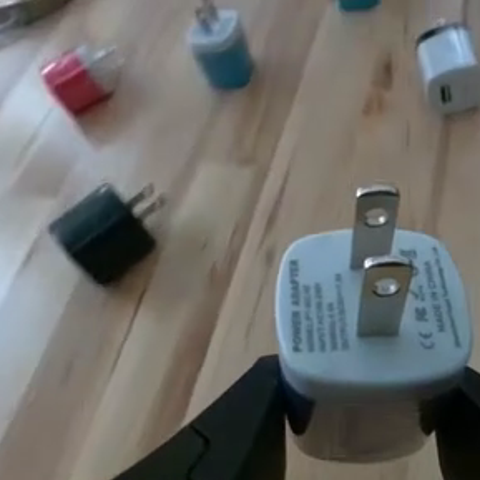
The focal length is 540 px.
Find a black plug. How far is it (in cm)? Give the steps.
Position in the image: (100, 233)
Edges: (89, 195), (142, 256)
Size in pixels = √((142 − 89)² + (256 − 195)²) = 81 px
Physical size ≈ 4.0 cm
Distance from the camera = focal length × physical size / size in pixels = 540 × 4.0 / 81 = 26.7 cm
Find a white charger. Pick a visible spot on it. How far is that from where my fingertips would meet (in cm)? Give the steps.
Where the fingertips would meet: at (359, 393), depth ≈ 11.0 cm
White charger: at (450, 72), depth ≈ 26.6 cm
Ahead = object depth − fingertip depth = 26.6 − 11.0 = 15.6 cm
Right of the fingertips ≈ 6.0 cm
Down from the fingertips ≈ -13.2 cm
Straight-line distance = √(ahead² + right² + down²) = √(15.6² + 6.0² + (-13.2)²) = 21.3 cm
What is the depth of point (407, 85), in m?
0.309
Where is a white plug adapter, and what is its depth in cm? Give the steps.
Position in the image: (374, 354)
Edges: (278, 339), (467, 309)
Size in pixels = √((467 − 278)² + (339 − 309)²) = 191 px
Physical size ≈ 2.8 cm
Distance from the camera = focal length × physical size / size in pixels = 540 × 2.8 / 191 = 7.9 cm
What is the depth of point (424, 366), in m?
0.075
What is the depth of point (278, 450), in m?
0.086
